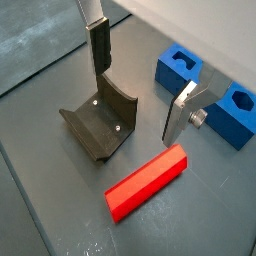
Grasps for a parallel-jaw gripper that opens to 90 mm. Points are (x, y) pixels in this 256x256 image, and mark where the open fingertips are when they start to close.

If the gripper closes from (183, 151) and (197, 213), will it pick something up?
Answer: No

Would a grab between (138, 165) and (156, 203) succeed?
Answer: Yes

